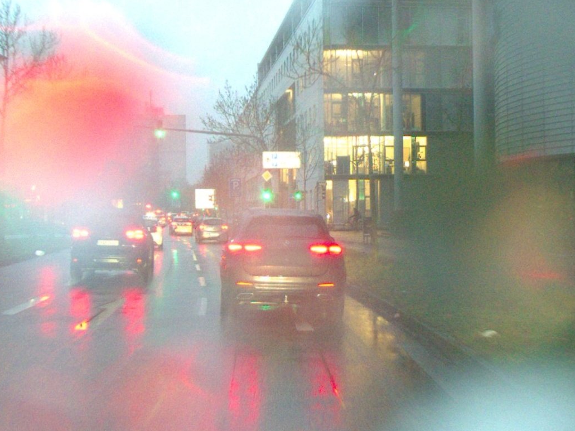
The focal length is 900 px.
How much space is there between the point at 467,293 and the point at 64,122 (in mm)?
37240

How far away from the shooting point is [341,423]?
12242 mm

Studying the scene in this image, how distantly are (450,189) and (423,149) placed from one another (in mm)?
21012

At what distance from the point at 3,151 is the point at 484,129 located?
21351 millimetres

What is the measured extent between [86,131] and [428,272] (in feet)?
107

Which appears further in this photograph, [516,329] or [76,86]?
[76,86]

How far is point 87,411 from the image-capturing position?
7.17m

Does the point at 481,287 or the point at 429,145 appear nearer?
the point at 481,287

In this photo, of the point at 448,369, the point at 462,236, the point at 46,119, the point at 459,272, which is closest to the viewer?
the point at 448,369

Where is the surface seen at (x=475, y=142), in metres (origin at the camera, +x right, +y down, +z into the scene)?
(8.71, -3.22, 41.67)

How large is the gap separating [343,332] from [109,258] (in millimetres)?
9703

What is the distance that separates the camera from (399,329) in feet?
40.8

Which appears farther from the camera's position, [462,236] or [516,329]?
[462,236]

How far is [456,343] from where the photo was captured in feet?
33.2

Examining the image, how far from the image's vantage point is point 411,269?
73.7 ft

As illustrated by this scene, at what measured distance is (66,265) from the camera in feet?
67.6

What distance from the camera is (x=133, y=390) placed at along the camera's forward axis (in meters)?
8.09

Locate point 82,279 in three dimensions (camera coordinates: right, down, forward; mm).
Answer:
(-4665, 1379, 20516)

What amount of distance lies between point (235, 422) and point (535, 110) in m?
31.1

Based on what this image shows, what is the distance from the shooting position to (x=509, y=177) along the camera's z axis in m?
56.1

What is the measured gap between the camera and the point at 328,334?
12472mm

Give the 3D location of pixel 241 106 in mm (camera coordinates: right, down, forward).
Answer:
(-2392, -5322, 46325)

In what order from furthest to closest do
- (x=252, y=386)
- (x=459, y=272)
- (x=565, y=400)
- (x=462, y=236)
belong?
1. (x=462, y=236)
2. (x=459, y=272)
3. (x=252, y=386)
4. (x=565, y=400)
